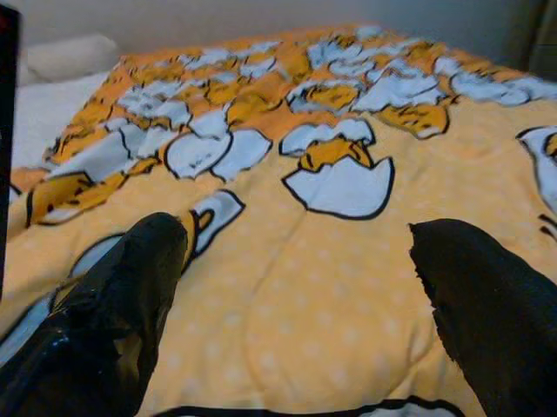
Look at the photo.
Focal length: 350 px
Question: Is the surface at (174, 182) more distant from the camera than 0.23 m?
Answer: Yes

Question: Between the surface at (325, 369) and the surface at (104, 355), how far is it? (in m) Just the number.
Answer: 0.213

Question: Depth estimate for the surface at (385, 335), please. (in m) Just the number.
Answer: 0.254

